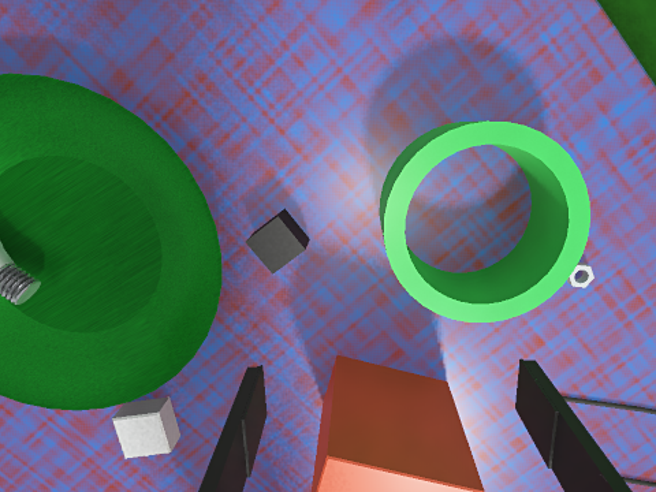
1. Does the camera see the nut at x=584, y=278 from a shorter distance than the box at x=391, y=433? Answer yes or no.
no
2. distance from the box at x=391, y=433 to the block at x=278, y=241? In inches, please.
Straight line: 4.4in.
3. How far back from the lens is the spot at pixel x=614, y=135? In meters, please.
Somewhere near 0.238m.
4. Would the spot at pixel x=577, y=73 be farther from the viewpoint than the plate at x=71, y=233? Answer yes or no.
no
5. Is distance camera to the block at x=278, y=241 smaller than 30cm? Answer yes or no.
yes
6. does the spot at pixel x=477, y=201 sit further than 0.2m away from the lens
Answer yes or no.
yes
